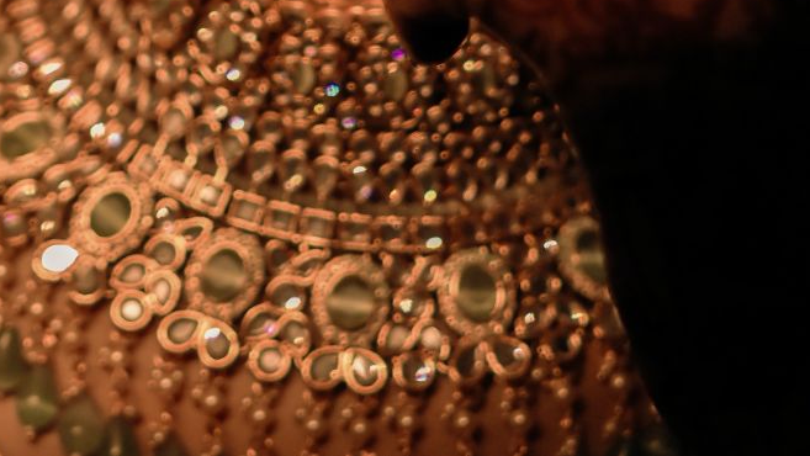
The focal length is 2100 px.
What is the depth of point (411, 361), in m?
0.413
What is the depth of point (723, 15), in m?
0.292
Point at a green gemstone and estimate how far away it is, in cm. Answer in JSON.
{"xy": [37, 399], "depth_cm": 41.4}
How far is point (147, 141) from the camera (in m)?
0.445
